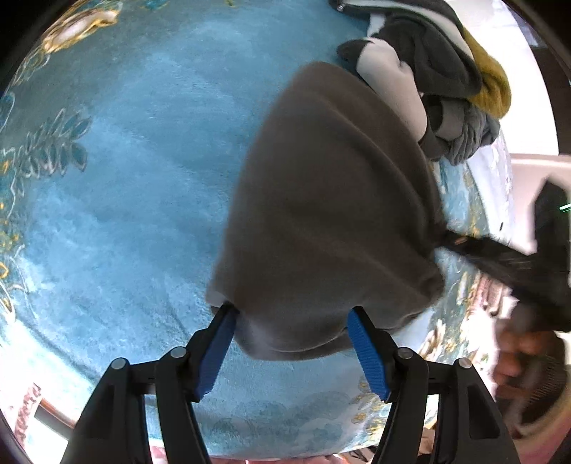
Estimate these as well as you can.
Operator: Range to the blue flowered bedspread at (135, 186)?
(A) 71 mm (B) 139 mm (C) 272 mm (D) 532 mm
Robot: (B)
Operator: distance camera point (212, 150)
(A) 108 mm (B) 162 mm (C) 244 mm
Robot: (B)
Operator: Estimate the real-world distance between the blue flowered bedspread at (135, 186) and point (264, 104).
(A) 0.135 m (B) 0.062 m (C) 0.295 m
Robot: (A)
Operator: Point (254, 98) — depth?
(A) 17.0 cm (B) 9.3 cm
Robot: (A)
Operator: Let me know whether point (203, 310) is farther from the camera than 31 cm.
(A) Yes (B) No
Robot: (B)
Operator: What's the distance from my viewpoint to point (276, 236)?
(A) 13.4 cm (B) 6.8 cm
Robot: (A)
